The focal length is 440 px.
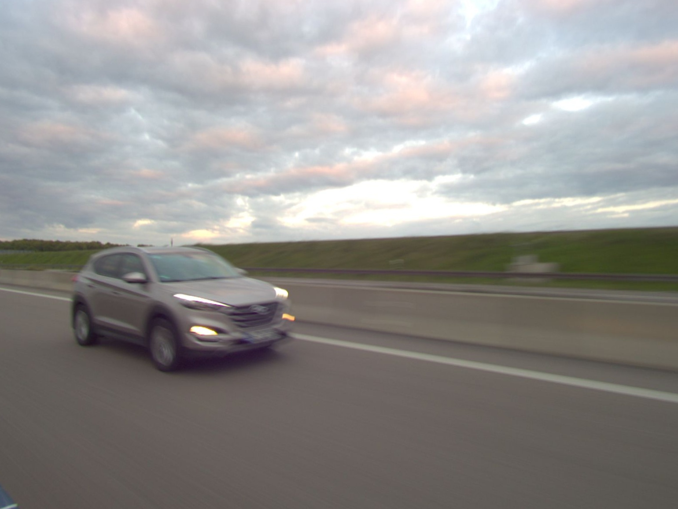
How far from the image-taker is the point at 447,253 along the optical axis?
1307 inches

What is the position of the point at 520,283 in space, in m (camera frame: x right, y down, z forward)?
(10.34, 1.60, 25.59)

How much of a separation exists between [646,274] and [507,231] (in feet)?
32.2

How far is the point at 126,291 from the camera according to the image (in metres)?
8.23

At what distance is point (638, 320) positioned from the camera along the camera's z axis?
5.90 meters

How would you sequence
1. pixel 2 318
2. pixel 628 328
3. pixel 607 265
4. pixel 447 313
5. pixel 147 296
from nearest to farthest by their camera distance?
pixel 628 328, pixel 447 313, pixel 147 296, pixel 2 318, pixel 607 265

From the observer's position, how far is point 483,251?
103 ft

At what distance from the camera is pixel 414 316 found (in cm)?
791

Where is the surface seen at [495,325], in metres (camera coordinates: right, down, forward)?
(2.44, 1.07, 6.98)

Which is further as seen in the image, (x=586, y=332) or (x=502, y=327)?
(x=502, y=327)

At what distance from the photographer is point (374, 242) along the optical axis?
40.1 metres

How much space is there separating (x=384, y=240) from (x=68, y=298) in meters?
32.8

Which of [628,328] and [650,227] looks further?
[650,227]

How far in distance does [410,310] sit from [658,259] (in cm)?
2282

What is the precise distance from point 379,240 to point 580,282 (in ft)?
59.3

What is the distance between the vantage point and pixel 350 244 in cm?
4088

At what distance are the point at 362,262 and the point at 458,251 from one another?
7867mm

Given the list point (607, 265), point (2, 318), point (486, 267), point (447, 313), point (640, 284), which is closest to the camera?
point (447, 313)

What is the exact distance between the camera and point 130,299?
8232 millimetres

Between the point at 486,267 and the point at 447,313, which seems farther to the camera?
the point at 486,267

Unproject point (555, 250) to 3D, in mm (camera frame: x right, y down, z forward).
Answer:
(13703, -288, 28391)

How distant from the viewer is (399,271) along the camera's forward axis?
28.9 m

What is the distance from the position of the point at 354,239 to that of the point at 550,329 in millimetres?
35362
